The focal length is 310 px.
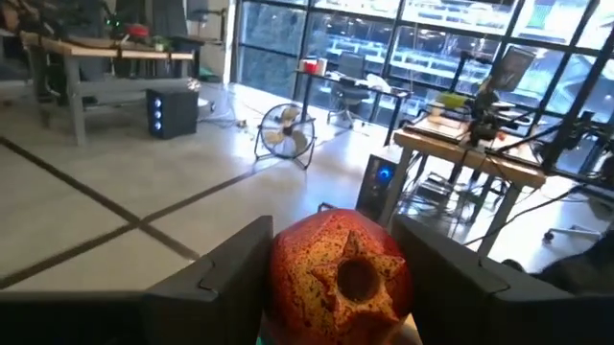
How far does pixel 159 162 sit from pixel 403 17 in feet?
11.21

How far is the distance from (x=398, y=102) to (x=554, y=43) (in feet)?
5.35

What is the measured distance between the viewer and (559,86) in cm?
310.3

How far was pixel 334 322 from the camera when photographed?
0.07 m

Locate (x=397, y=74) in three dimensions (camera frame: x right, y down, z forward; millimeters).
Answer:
(1188, -1364, 4158)

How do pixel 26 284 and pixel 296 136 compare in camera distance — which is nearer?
pixel 26 284

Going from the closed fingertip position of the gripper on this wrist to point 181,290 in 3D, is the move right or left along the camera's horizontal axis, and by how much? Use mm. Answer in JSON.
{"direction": "left", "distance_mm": 33}

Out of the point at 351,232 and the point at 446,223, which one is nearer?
the point at 351,232

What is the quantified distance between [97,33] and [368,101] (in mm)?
3393

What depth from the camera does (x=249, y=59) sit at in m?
5.30

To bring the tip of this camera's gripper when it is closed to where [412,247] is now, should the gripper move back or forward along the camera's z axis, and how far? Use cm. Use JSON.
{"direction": "back", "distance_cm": 2.2}

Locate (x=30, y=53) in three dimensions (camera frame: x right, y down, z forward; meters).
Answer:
(-2.803, -1.235, 3.096)

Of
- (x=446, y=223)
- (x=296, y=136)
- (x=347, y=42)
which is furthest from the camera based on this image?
(x=347, y=42)

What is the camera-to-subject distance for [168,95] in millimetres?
3113

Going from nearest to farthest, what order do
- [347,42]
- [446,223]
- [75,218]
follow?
[75,218] < [446,223] < [347,42]

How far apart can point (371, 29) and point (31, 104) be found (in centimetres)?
425.7

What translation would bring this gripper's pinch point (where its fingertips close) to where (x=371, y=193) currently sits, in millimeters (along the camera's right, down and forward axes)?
(489, 118, 2368)

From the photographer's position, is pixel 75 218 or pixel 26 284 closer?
pixel 26 284

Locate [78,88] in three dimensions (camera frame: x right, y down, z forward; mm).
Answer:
(-2115, -800, 2817)

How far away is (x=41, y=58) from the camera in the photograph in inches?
124.05

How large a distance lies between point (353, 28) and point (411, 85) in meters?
1.16

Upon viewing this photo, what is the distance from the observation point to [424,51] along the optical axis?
12.876 ft

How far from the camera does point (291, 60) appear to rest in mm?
4943

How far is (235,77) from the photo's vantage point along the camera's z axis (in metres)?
5.36

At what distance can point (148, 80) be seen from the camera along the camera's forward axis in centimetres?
344.9

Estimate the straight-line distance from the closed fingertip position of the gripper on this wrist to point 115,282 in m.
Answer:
1.78

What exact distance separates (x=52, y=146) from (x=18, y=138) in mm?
321
